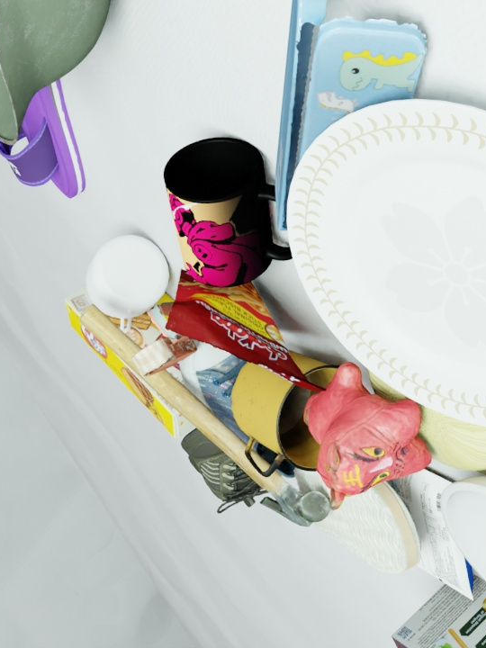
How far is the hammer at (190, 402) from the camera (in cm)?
88.9
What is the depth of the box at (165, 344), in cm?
78.5
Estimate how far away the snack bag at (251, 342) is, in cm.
74.1
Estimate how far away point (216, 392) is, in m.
0.895
